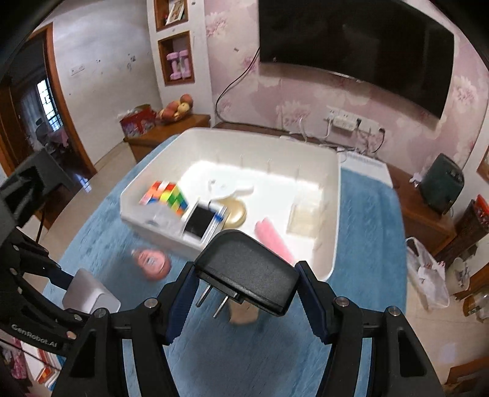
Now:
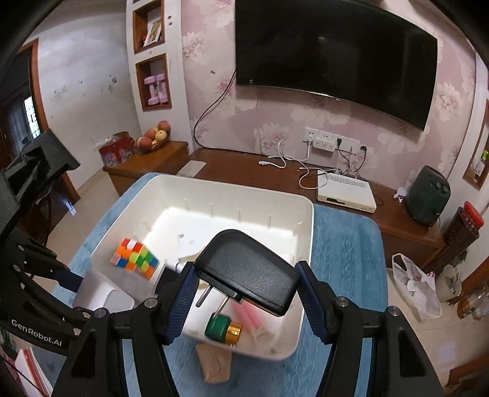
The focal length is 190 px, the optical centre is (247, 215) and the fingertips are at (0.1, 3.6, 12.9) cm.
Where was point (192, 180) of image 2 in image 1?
[224, 132]
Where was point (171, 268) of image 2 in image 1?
[203, 206]
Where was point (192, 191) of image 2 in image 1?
[223, 144]
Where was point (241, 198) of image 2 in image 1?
[271, 151]
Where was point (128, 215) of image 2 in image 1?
[158, 163]
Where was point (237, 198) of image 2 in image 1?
[267, 151]
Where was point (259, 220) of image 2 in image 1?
[287, 172]
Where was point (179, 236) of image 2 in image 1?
[210, 182]
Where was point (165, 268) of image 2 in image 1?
[197, 207]
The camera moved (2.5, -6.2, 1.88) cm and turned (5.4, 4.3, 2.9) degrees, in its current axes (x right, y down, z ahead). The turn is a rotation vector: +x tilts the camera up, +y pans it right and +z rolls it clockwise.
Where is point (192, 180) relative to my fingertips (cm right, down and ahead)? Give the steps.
Match in image 1: (224, 132)
Lens distortion: too large to triangulate
Depth by eye ~ 33.2 cm
Right of the camera ~ -10.0 cm
Down from the camera ~ -6.4 cm
From the fingertips = (right, down, depth) - fingertips = (-10.0, -6.4, 33.2) - (0.1, 3.6, 12.9) = (-10.1, -10.0, 20.3) cm
Would closing now pinch that exact spot? no
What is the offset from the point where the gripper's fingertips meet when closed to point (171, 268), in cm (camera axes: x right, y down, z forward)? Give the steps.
Match in image 1: (203, 206)
Lens distortion: too large to triangulate
Depth by eye ~ 26.3 cm
Right of the camera ~ -11.4 cm
Down from the camera ~ 8.1 cm
From the fingertips = (right, down, depth) - fingertips = (-11.4, 8.1, 26.3) - (0.1, 3.6, 12.9) = (-11.5, 4.5, 13.4) cm
Would closing now pinch that exact spot? no
